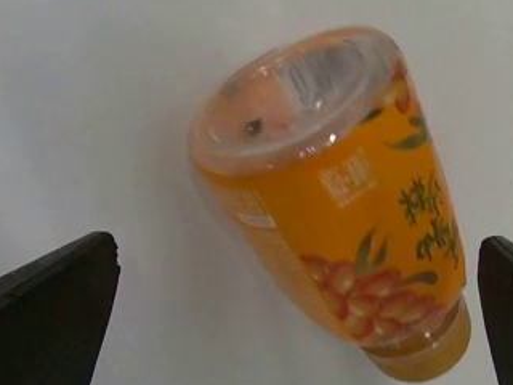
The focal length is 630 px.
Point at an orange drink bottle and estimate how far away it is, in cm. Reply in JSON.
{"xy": [329, 196], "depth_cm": 14.8}
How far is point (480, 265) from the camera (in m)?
0.15
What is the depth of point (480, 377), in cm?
28.8
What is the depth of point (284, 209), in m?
0.15
